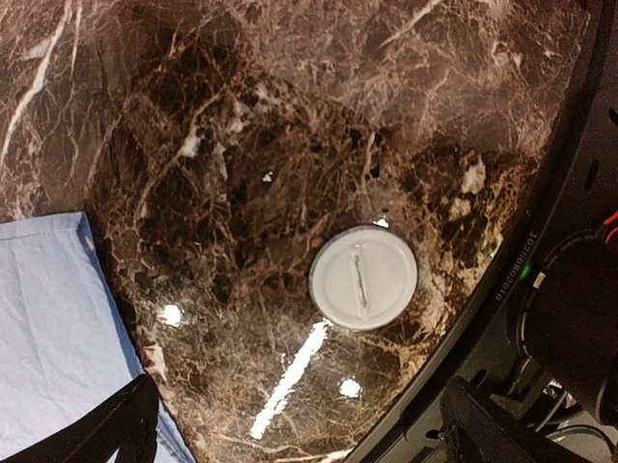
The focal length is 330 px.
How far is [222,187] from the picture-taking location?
117mm

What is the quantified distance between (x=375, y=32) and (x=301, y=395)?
15.5 cm

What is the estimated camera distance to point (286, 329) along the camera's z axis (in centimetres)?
13.0

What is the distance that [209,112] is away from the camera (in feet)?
0.365

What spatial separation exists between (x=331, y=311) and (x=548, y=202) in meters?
0.109

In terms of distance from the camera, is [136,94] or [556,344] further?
[136,94]

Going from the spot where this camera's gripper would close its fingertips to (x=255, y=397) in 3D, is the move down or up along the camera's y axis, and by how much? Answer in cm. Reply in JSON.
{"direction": "down", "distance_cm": 2.4}

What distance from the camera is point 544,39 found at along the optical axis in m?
0.103

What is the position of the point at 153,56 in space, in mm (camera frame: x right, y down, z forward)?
(-56, -67, 105)

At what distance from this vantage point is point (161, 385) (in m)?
0.137

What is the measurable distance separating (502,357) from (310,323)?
3.83 inches

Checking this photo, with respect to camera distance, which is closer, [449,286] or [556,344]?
[556,344]

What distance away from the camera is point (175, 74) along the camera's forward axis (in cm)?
10.7

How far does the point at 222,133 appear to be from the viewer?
0.371 feet

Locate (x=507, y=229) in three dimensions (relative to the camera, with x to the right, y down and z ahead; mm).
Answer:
(89, -1, 123)

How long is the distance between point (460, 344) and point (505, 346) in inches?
0.89

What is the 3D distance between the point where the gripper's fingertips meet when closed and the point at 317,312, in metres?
0.041

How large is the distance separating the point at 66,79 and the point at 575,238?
235 millimetres

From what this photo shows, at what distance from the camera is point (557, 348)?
3.43 inches

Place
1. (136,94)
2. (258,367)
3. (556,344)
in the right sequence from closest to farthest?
(556,344) → (136,94) → (258,367)

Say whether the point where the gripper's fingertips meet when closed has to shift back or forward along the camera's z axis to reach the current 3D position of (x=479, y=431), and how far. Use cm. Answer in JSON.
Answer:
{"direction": "back", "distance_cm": 2.5}

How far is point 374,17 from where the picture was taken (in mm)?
104

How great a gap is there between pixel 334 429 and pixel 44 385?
0.162 m

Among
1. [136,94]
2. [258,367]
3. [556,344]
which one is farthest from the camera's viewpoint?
[258,367]

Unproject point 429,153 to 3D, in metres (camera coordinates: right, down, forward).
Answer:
(0.049, -0.030, 0.116)

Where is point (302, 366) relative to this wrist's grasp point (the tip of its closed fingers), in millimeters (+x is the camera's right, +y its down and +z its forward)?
(1, 6, 41)

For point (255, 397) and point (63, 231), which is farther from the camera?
point (255, 397)
